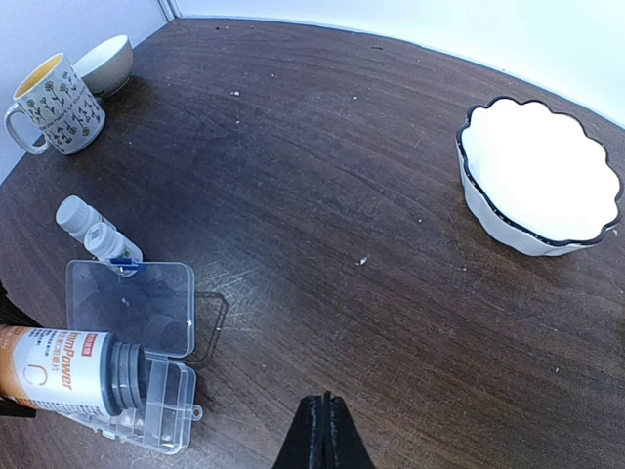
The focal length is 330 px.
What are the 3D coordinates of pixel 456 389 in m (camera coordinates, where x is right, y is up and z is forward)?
(0.087, -0.098, 0.178)

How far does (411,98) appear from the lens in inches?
12.15

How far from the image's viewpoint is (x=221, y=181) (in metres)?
0.289

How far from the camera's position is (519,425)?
158mm

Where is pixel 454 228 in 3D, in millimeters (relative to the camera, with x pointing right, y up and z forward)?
(102, 3, 232)

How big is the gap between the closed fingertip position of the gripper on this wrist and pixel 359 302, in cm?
12.8

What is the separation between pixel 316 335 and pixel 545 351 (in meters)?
0.158

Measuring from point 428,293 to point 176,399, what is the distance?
184mm

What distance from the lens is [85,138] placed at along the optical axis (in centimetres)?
35.4

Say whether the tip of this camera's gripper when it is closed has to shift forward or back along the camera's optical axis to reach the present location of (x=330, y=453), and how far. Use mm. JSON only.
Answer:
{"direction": "back", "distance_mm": 28}

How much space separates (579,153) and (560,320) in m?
0.137

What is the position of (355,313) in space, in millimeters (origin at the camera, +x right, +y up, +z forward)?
(25, -53, 214)

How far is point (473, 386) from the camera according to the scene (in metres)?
0.177

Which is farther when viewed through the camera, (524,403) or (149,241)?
(149,241)

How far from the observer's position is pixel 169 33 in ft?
1.675

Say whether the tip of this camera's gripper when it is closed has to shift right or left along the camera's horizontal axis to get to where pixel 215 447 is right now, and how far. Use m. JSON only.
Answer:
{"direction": "left", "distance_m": 0.069}

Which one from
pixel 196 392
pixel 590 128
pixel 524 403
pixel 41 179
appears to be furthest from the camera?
pixel 41 179

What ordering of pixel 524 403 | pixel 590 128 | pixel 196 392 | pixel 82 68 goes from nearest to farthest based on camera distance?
pixel 524 403
pixel 196 392
pixel 590 128
pixel 82 68

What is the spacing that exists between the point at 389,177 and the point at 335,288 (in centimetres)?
10.2

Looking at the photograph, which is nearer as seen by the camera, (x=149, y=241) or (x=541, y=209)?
(x=541, y=209)

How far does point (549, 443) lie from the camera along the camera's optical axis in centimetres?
14.6

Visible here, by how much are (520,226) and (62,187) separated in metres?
0.481

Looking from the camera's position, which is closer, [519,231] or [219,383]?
[519,231]

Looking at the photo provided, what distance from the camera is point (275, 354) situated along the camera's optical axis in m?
0.208

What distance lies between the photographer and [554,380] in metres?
0.166

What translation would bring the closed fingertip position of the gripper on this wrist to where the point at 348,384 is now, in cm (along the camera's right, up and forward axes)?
(1.8, -4.0, 9.9)

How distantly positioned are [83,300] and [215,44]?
0.407 m
